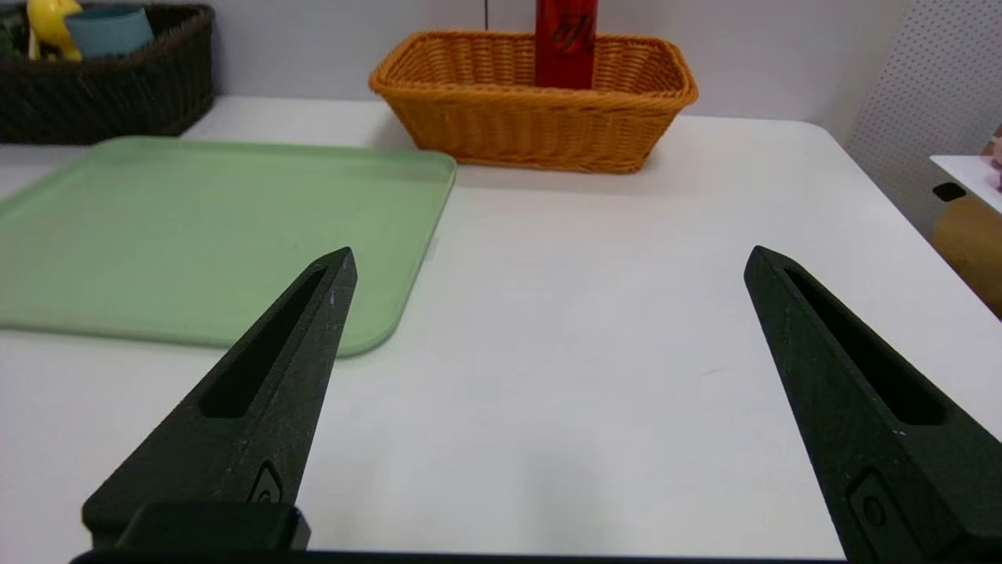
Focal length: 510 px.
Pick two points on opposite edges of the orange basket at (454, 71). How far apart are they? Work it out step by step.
Physical span: about 25.9 cm
Opposite edges: (384, 97), (685, 106)
Apparent span = sqrt((685 - 384)^2 + (106 - 97)^2) = 301 px
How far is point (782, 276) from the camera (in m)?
0.111
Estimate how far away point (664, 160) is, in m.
0.527
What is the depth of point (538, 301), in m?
0.353
